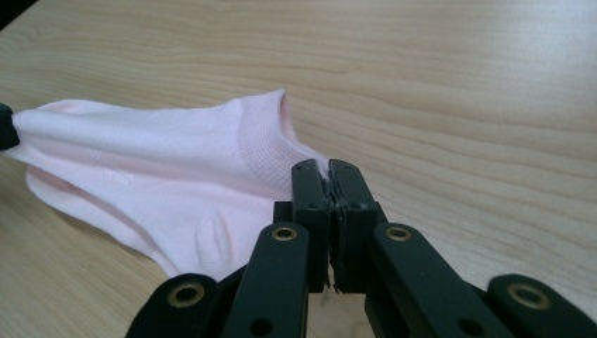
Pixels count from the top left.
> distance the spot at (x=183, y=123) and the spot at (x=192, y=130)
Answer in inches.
roughly 0.5 in
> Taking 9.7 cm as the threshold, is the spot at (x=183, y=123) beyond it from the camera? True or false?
true
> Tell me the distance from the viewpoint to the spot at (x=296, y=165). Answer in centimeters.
Close to 9.9 cm.
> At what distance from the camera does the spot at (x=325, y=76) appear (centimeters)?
Roughly 19.1 cm.
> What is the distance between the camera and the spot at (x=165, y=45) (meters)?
Close to 0.263 m.
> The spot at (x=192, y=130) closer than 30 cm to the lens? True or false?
true
